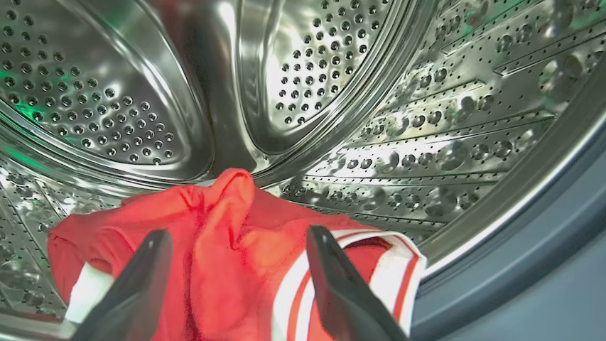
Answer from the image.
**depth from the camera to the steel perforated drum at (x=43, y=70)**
It's about 32.7 centimetres away.

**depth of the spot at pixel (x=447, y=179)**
It's about 32.7 centimetres away.

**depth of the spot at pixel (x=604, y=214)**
It's about 14.9 centimetres away.

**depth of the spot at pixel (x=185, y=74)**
It's about 36.4 centimetres away.

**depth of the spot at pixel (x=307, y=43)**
It's about 38.9 centimetres away.

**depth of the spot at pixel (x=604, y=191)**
It's about 15.1 centimetres away.

